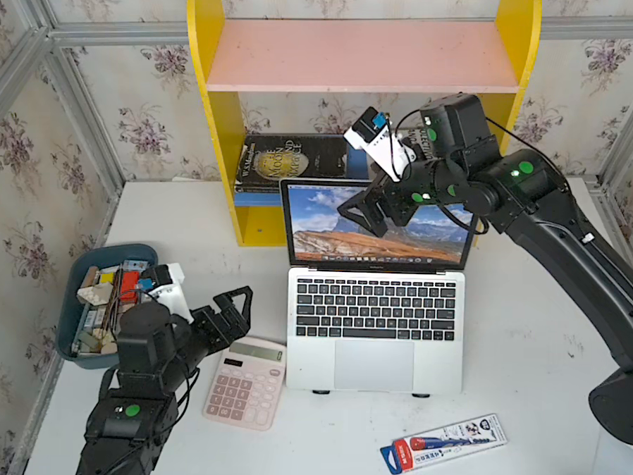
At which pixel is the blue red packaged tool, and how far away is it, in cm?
(459, 439), 83.6 cm
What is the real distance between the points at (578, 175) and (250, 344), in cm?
89.8
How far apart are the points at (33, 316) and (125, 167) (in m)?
0.42
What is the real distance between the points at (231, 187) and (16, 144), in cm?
37.6
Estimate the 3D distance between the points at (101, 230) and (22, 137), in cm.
31.9
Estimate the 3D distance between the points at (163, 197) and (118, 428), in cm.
77.8
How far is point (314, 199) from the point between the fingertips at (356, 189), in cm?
6.8
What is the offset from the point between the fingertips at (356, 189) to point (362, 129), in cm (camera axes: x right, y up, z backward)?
0.5, 6.4, 12.2
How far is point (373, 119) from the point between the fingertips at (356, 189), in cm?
14.4
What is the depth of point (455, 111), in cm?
55.3
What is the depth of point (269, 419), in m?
0.86
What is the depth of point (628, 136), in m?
1.16
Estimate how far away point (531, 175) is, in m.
0.53
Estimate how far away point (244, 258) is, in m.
1.09
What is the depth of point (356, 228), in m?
0.82
